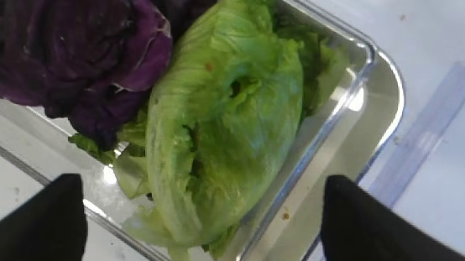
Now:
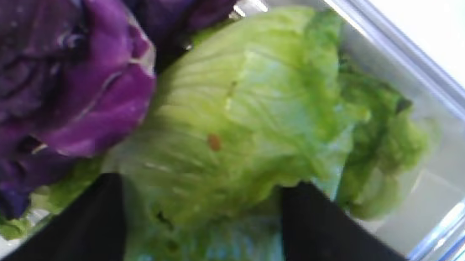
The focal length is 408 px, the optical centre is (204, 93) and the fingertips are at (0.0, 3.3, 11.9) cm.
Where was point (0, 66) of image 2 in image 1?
[95, 44]
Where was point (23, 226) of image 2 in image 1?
[113, 156]
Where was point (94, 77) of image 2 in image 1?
[141, 42]
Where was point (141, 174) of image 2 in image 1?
[172, 100]
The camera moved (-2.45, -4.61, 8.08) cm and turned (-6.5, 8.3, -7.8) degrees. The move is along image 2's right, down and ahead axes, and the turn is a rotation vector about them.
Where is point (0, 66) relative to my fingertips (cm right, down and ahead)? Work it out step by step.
Same point in image 1: (95, 44)
Lens distortion: small
Corrected for the turn = (95, 44) rotated by (6.5, -8.3, 7.8) degrees = (37, -27)
Shift in y = -27 − 66 = -93 px
Pixels from centre = -27 − 93 = -120 px
Depth = (focal length × move down − pixels from centre × move ahead) ÷ shift = (408 × (-4.61) − (-120) × 8.08) ÷ (-93) = (-1880.88 − (-969.6)) ÷ (-93) = -911.28 ÷ (-93) = 9.8 cm
Right of the camera = (x − centre x) × depth ÷ focal length = (0 − 204) × 9.8 ÷ 408 = -4.9 cm
Down from the camera = (y − centre y) × depth ÷ focal length = (66 − 93) × 9.8 ÷ 408 = -0.6 cm
From the fingertips = (right, down, depth) − fingertips = (-4.9, -0.6, 9.8) − (0.0, 3.3, 11.9) = (-4.9, -3.9, -2.1) cm
Between the fingers? no
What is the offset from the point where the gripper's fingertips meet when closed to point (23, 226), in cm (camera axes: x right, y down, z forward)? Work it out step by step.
Same point in image 1: (113, 156)
Lens distortion: small
Corrected for the turn = (113, 156) rotated by (6.5, -8.3, 7.8) degrees = (45, 94)
Shift in y = 94 − 226 = -132 px
Pixels from centre = 94 − 93 = 1 px
Depth = (focal length × move down − pixels from centre × move ahead) ÷ shift = (408 × (-4.61) − 1 × 8.08) ÷ (-132) = (-1880.88 − 8.08) ÷ (-132) = -1888.96 ÷ (-132) = 14.3 cm
Right of the camera = (x − centre x) × depth ÷ focal length = (23 − 204) × 14.3 ÷ 408 = -6.3 cm
Down from the camera = (y − centre y) × depth ÷ focal length = (226 − 93) × 14.3 ÷ 408 = 4.7 cm
From the fingertips = (right, down, depth) − fingertips = (-6.3, 4.7, 14.3) − (0.0, 3.3, 11.9) = (-6.3, 1.4, 2.4) cm
Between the fingers? no
